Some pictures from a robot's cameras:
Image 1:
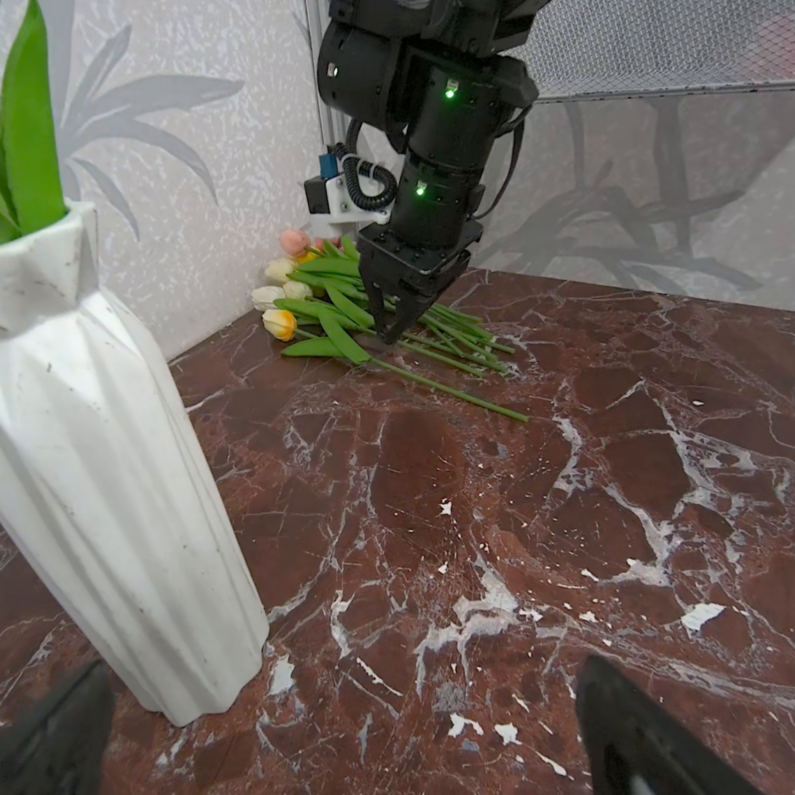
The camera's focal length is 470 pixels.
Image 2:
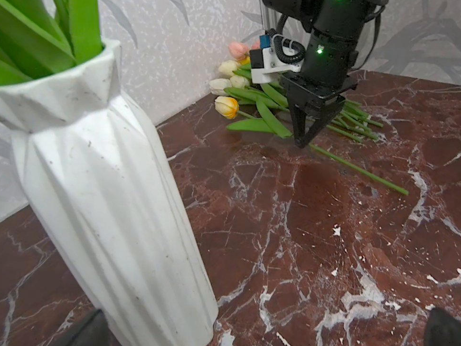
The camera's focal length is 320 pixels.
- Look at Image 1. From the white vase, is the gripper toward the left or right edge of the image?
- right
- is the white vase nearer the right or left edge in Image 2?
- left
